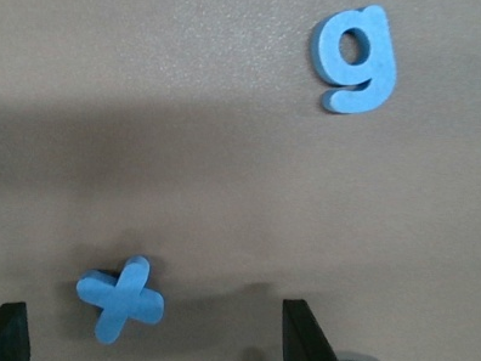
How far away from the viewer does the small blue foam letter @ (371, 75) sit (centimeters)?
14.9 cm.
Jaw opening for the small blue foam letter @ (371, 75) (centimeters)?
2.4 cm.
